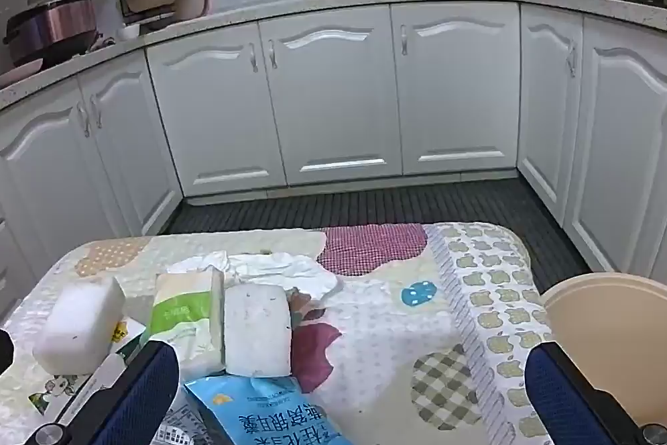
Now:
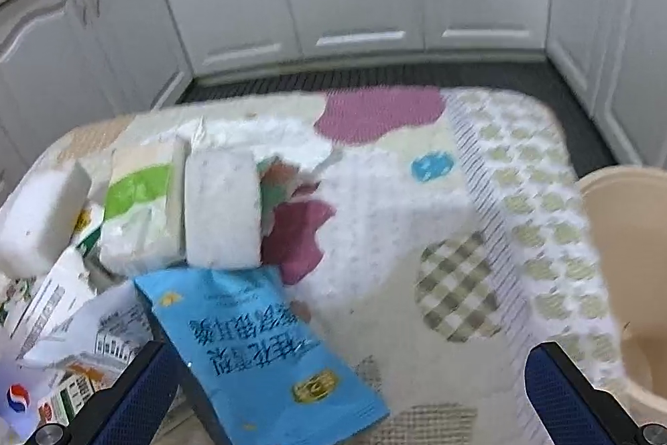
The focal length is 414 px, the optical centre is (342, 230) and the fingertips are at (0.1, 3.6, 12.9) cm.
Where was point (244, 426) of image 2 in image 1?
out of view
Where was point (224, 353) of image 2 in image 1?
[267, 441]
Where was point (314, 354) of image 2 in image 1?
[335, 442]
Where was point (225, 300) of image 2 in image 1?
[263, 401]
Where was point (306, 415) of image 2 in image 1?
out of view
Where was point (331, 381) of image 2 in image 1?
out of view
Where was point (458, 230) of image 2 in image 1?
[442, 344]
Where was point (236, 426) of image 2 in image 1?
out of view
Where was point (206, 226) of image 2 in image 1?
[251, 345]
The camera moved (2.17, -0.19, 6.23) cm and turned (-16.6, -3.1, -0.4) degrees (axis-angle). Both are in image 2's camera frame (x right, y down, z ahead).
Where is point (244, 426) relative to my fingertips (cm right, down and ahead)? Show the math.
Match in image 1: out of view, so can't triangulate
Depth ≈ 15.9 cm
Right of the camera ≈ -4.2 cm
Down from the camera ≈ 8.3 cm
From the fingertips = (right, down, depth) − fingertips = (-4.2, 8.3, 15.9) − (0.1, 3.6, 12.9) = (-4.3, 4.7, 3.0) cm
Between the fingers? no
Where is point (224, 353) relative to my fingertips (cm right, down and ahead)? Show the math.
Match in image 1: (267, 441)
Lens distortion: large, but it mostly cancels out here
With the camera's turn undone = (267, 441) rotated by (16.6, 3.1, 0.4) degrees = (295, 305)
Shift in x = 295 − 224 = 71 px
Pixels from centre = 295 − 342 = -47 px
Depth = (focal length × move right − pixels from centre × move ahead) / shift = (414 × 2.17 − (-47) × 6.23) / 71 = (898.38 − (-292.81)) / 71 = 1191.19 / 71 = 16.8 cm
Right of the camera ≈ -5.1 cm
Down from the camera ≈ 5.3 cm
From the fingertips = (right, down, depth) − fingertips = (-5.1, 5.3, 16.8) − (0.1, 3.6, 12.9) = (-5.2, 1.7, 3.9) cm
Between the fingers? no
